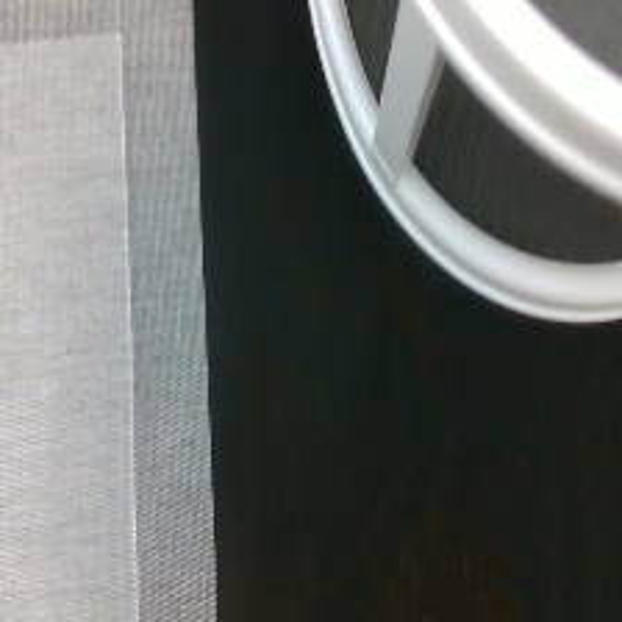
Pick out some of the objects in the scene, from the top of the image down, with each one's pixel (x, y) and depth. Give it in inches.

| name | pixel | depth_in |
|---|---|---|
| white round plastic rack | [528, 73] | 8.4 |
| white woven placemat | [106, 506] | 14.7 |

